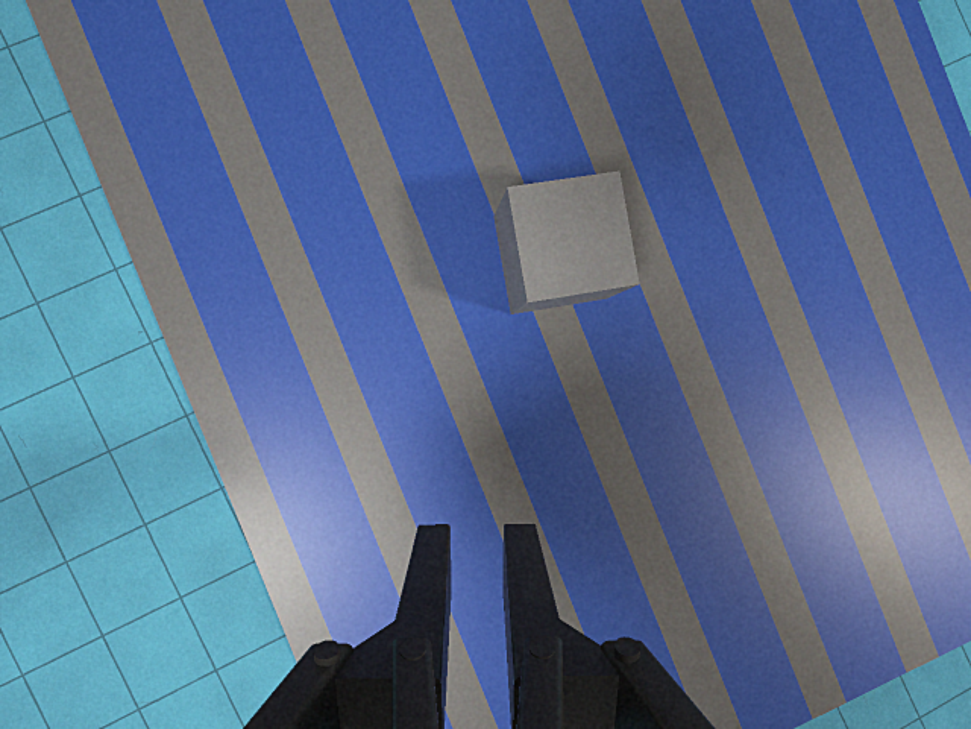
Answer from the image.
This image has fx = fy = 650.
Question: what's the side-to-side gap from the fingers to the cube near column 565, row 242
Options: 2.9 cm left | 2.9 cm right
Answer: 2.9 cm right

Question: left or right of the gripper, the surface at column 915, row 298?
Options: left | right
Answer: right

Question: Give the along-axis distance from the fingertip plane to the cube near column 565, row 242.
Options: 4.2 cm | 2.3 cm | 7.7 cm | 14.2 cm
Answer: 7.7 cm

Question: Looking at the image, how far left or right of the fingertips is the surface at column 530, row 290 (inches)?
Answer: 0.7 in right.

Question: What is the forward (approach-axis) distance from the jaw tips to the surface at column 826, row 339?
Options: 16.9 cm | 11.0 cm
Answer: 11.0 cm

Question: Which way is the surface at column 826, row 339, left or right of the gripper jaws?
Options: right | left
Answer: right

